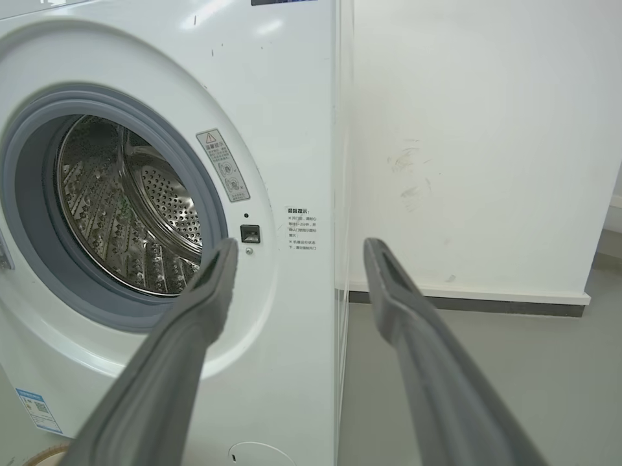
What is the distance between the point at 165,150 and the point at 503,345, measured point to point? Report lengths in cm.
Measured point to point, the point at 165,150 and the point at 503,345 are 93.0 cm apart.
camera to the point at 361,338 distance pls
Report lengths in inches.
The point at 361,338 sits 36.0 in from the camera.
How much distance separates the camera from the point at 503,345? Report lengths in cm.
The camera sees the point at 503,345 at a depth of 86.0 cm.
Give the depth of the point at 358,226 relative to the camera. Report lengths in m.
In this image, the depth of the point at 358,226 is roughly 0.975 m.
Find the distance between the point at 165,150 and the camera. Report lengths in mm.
The depth of the point at 165,150 is 345 mm.
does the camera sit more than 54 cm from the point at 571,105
Yes
